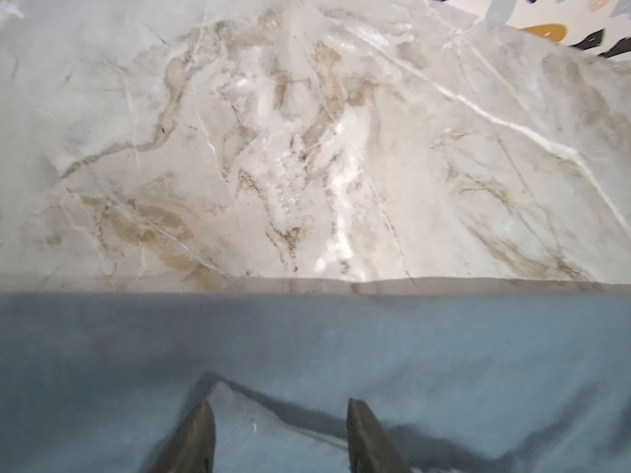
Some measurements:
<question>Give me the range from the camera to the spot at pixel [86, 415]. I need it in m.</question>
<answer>0.117 m</answer>
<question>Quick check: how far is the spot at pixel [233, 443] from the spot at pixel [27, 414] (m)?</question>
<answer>0.079 m</answer>
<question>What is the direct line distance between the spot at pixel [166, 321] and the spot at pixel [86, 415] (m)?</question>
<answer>0.042 m</answer>
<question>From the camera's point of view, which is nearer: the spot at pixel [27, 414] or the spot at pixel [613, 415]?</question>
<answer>the spot at pixel [27, 414]</answer>
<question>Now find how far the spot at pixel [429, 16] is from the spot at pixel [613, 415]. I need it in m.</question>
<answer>0.291 m</answer>
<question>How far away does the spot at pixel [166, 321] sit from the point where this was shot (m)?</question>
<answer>0.136 m</answer>
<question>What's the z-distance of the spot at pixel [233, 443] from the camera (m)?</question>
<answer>0.136 m</answer>
